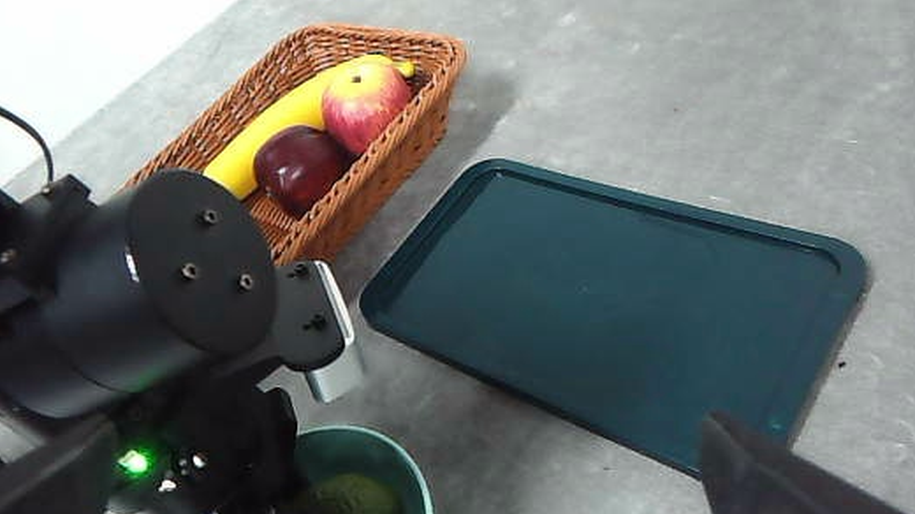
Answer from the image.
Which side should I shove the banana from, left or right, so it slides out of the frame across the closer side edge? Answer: right
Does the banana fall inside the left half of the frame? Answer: yes
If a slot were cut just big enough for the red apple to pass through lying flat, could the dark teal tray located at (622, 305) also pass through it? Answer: no
